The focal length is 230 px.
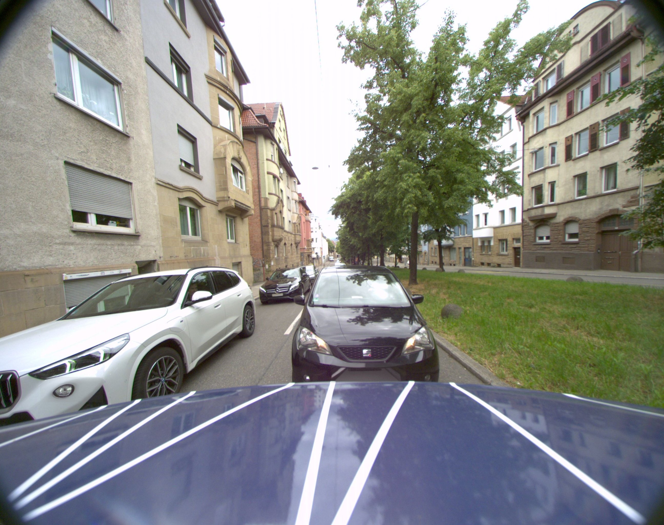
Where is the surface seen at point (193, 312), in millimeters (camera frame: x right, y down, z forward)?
(-1938, 652, 3238)

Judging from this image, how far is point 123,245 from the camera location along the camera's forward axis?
722cm

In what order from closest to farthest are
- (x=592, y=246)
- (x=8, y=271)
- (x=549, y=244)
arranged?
(x=8, y=271) < (x=592, y=246) < (x=549, y=244)

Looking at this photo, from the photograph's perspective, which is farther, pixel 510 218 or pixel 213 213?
pixel 510 218

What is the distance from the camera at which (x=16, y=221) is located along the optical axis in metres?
4.82

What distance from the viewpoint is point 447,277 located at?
14.1 m

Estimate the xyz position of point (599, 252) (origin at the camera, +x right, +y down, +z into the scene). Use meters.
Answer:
(19.03, -0.92, 16.66)

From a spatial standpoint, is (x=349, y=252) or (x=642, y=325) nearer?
(x=642, y=325)

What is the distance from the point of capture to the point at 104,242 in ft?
21.8

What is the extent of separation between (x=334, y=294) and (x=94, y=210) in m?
7.30

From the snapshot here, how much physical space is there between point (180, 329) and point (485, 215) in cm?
3258

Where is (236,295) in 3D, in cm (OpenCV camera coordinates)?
(-209, 65, 504)

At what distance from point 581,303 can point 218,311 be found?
337 inches

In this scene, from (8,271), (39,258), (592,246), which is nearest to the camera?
(8,271)

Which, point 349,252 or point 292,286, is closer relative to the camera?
point 292,286

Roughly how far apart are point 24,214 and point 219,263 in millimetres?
7946

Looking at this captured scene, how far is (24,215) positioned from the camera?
4976mm

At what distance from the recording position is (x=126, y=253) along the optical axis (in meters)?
7.33

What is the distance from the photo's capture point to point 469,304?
681 centimetres

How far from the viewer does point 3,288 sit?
14.9ft

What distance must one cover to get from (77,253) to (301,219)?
32575mm

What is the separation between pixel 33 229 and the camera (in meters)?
5.09

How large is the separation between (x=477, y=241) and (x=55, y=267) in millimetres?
36153
